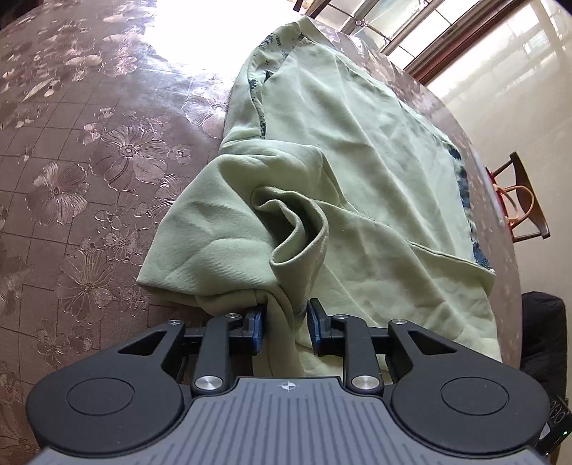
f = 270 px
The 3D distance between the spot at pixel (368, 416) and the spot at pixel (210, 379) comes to 4.1 centimeters.
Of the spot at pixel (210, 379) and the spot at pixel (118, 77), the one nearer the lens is the spot at pixel (210, 379).
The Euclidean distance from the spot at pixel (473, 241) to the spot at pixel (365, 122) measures 28.4 centimeters.
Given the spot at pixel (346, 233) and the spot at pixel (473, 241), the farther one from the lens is the spot at pixel (473, 241).
